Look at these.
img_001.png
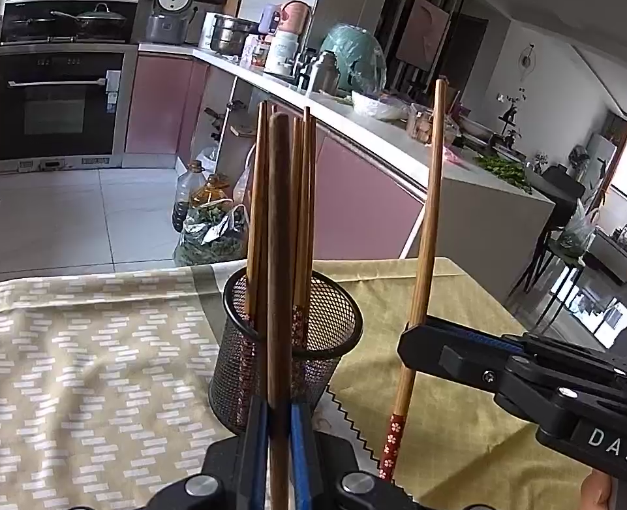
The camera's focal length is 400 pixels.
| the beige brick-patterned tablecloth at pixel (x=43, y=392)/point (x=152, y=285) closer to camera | beige brick-patterned tablecloth at pixel (x=43, y=392) |
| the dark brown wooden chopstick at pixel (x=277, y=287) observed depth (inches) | 4 |
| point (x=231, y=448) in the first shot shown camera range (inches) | 4 |
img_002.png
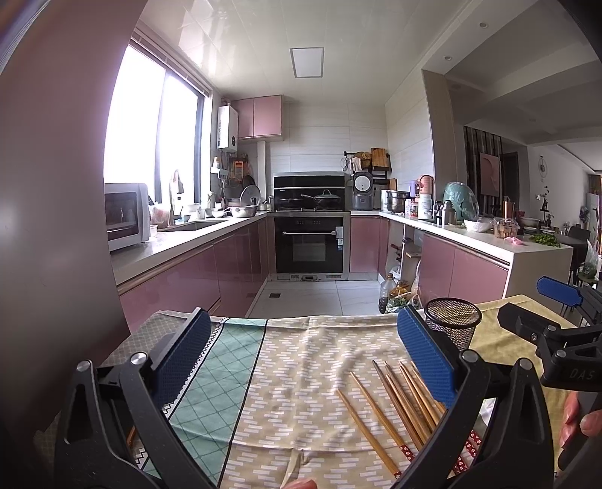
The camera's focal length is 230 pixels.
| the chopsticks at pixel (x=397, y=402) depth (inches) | 9 |
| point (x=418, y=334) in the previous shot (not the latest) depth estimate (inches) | 6 |
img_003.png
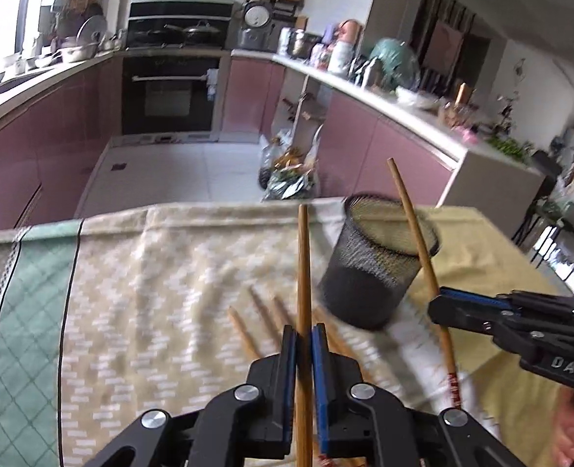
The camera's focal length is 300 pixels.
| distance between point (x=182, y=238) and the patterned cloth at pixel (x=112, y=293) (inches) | 4 |
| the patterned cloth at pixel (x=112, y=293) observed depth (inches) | 9 |
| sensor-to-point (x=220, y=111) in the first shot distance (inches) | 74 |
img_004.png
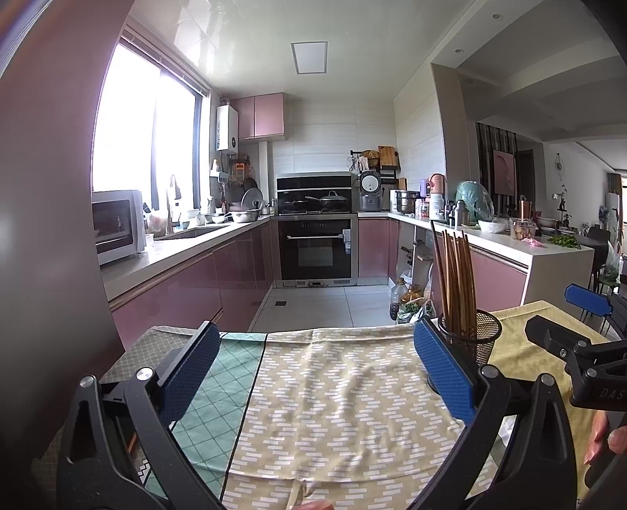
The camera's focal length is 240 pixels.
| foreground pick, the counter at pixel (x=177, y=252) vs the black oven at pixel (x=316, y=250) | counter |
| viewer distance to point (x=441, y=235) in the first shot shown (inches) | 35 |
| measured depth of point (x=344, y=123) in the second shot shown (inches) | 110 |
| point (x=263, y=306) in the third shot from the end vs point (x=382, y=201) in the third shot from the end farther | point (x=382, y=201) in the third shot from the end |
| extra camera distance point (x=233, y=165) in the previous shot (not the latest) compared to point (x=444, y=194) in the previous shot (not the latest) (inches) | 54 |
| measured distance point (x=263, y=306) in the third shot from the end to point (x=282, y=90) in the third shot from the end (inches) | 98 |
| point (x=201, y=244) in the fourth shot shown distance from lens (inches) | 40 |
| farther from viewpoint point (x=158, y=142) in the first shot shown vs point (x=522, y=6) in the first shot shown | point (x=522, y=6) in the first shot shown |
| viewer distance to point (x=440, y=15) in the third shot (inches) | 102 |
